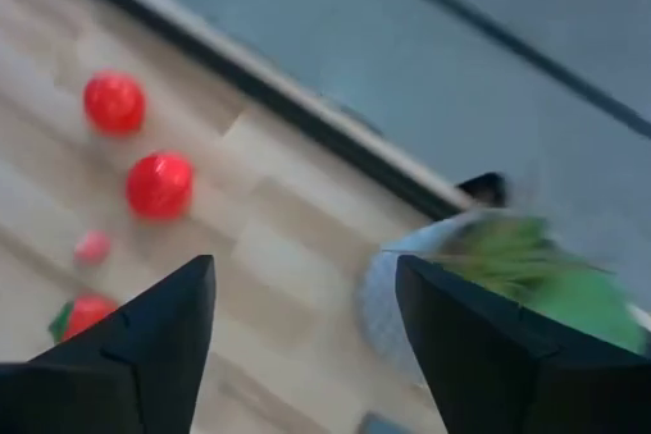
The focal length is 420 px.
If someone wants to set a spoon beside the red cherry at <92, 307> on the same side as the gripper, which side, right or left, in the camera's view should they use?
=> right
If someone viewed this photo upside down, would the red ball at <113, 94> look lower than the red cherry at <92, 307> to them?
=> yes
